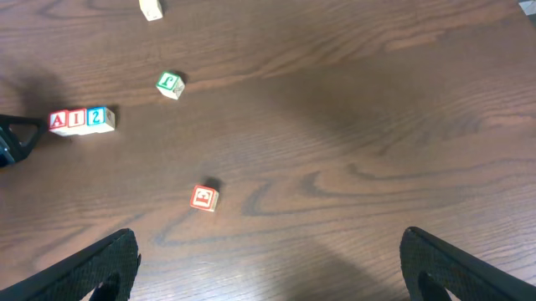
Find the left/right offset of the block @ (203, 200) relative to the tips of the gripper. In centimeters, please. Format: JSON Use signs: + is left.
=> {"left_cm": 8.9}
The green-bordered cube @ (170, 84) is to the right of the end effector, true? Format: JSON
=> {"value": false}
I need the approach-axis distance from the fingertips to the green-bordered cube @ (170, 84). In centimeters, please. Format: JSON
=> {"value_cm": 36.8}
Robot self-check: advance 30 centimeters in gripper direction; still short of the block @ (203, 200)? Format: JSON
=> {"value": false}
